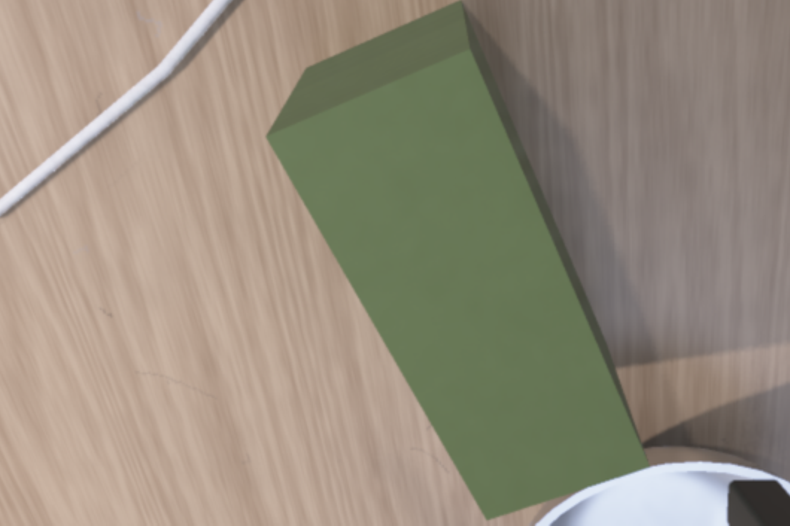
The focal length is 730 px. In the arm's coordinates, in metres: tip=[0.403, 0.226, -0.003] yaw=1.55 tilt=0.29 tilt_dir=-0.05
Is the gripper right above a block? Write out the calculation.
Block: pixel (459, 261)
Where the gripper would land: (381, 306)
Gap right in the image ~ 0.016 m
Gap up in the image ~ 0.010 m
Image right, in the arm's axes = (cos(yaw), sin(yaw)) = (cos(1.55), sin(1.55)) = (0.021, 1.000)
Image up, in the arm's axes = (-sin(yaw), cos(yaw)) = (-1.000, 0.021)
Move = gap right * image right + gap up * image up = 0.016 * (0.021, 1.000) + 0.010 * (-1.000, 0.021) = (-0.010, 0.016) m
Goal = tip + move = (0.403, 0.226) + (-0.010, 0.016) = (0.393, 0.242) m
Length of the move = sqrt((-0.010)**2 + 0.016**2) = 0.019 m
Lined up (within 0.02 m)? 0.019 < 0.02, so yes
